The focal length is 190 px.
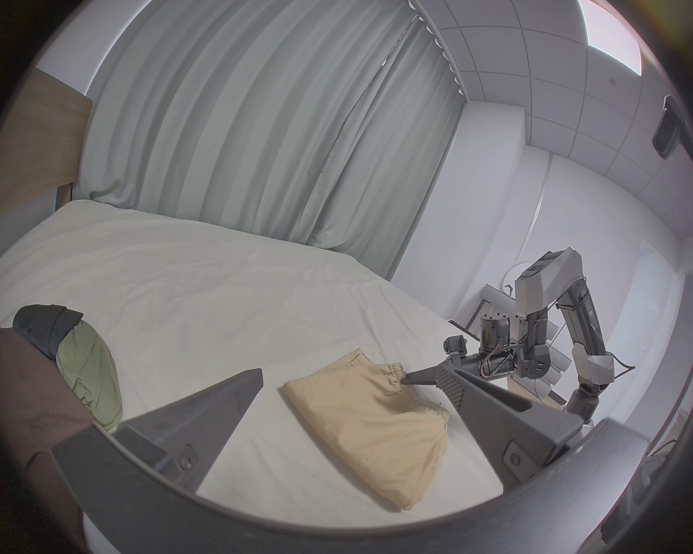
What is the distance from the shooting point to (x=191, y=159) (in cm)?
66.1

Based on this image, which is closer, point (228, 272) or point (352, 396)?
point (352, 396)

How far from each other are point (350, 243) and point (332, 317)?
120.5 cm

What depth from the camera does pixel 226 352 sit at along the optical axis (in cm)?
28.1

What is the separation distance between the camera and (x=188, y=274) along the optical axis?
1.362 feet

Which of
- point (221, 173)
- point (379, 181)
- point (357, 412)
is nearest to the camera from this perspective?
point (357, 412)

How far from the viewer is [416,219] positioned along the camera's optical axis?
2045 millimetres

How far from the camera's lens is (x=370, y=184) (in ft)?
4.774

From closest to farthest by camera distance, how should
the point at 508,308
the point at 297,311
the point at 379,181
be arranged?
the point at 297,311 < the point at 379,181 < the point at 508,308

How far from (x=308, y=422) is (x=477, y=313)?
2.465 m

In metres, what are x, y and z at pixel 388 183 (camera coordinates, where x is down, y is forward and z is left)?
(-0.853, 1.558, -0.383)

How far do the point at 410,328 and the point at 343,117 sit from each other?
1.362 meters

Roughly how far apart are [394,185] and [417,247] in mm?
836

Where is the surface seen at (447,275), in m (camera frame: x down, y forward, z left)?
(-0.025, 2.001, -1.156)

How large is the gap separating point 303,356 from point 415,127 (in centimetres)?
201.9

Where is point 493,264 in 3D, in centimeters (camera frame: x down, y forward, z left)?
(-17.2, 199.0, -185.0)

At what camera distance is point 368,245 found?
1.848 meters

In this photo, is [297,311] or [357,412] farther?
[297,311]

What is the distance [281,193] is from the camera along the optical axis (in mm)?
1107

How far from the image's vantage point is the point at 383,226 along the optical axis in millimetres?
1813

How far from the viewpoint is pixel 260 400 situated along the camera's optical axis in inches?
9.29

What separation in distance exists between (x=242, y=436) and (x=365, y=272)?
1.233 m

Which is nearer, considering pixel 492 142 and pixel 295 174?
pixel 295 174
